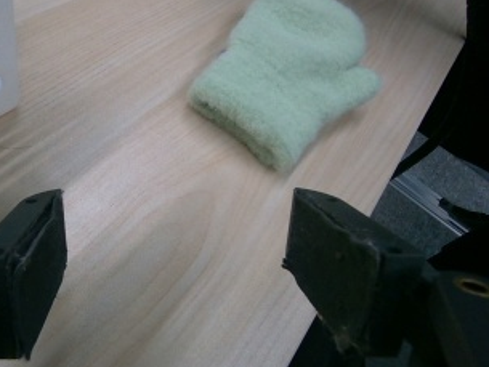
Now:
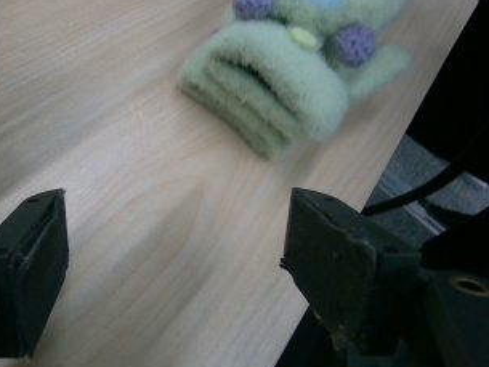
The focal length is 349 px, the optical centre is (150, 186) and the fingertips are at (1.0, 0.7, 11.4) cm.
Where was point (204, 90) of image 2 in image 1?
[213, 107]
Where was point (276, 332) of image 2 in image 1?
[287, 336]
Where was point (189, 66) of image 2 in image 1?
[198, 85]
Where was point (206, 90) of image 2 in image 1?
[215, 107]
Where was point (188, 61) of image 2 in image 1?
[197, 81]
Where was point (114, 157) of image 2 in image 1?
[131, 175]
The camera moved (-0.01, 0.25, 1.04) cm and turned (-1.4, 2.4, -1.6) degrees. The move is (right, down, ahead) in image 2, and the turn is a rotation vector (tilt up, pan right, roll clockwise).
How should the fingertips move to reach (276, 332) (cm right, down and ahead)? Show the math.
Same point in image 1: (287, 336)
Lens distortion: small, but the point shifts too little to triangulate reliably
Depth by eye ≈ 12.2 cm
Right of the camera = (x - centre x) · depth / focal length = (276 - 150) · 12.2 / 349 = 4.4 cm
Down from the camera = (y - centre y) · depth / focal length = (332 - 186) · 12.2 / 349 = 5.1 cm
From the fingertips = (right, down, depth) - fingertips = (4.4, 5.1, 12.2) - (1.0, 0.7, 11.4) = (3.4, 4.4, 0.8) cm
Is that point where the fingertips would close? no
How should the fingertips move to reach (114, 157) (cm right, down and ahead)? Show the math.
Same point in image 1: (131, 175)
Lens distortion: small
With the camera's turn undone = (131, 175) rotated by (1.4, -2.4, 1.6) degrees = (117, 166)
Shift in y = 166 - 157 = 9 px, too small to triangulate
Depth by eye ≈ 13.5 cm
Right of the camera = (x - centre x) · depth / focal length = (114 - 150) · 13.5 / 349 = -1.4 cm
Down from the camera = (y - centre y) · depth / focal length = (157 - 186) · 13.5 / 349 = -1.1 cm
From the fingertips = (right, down, depth) - fingertips = (-1.4, -1.1, 13.5) - (1.0, 0.7, 11.4) = (-2.4, -1.8, 2.1) cm
Is that point where the fingertips would close? no
